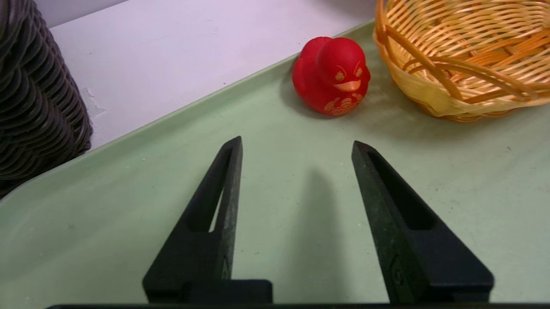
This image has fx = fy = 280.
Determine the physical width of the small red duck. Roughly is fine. 43 millimeters
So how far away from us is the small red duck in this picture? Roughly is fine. 143 millimeters
